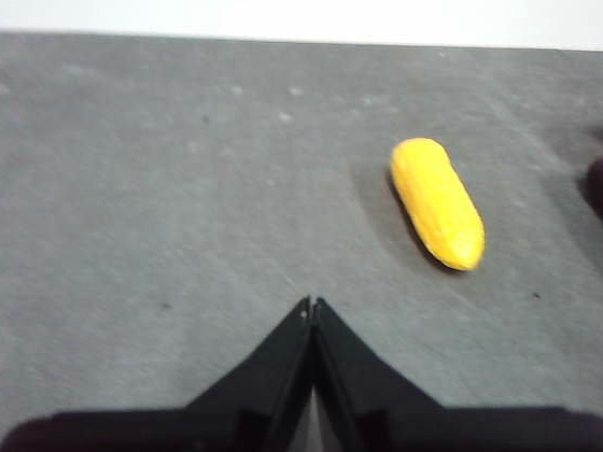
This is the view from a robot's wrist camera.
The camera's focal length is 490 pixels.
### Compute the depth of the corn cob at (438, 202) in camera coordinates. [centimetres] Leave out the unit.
31.3

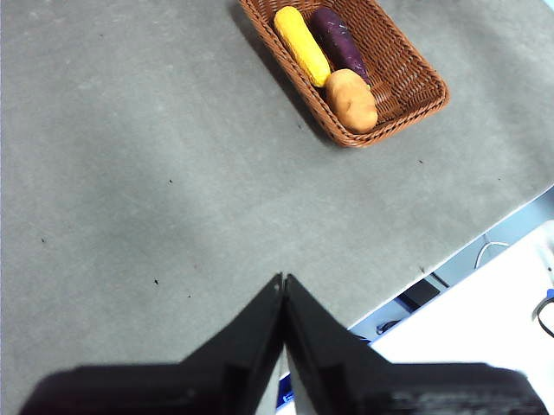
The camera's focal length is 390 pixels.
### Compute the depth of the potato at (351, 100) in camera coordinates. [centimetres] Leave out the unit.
51.1

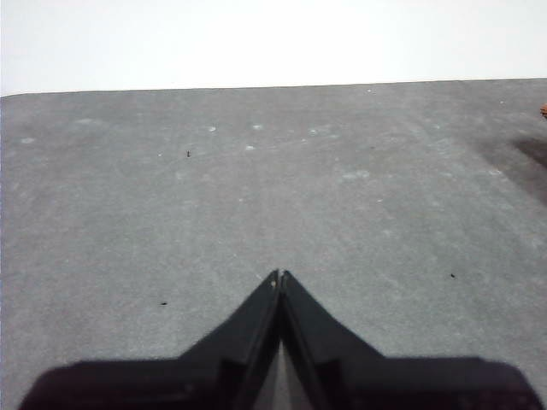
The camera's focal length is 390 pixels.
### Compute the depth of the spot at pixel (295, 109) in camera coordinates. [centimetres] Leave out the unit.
61.0

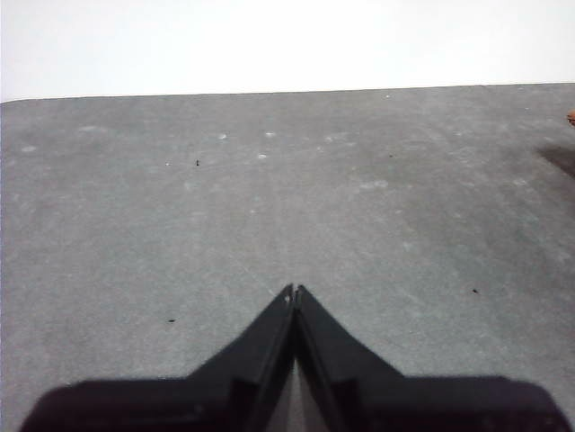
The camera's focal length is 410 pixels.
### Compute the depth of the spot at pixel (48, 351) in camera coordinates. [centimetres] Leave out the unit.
24.9

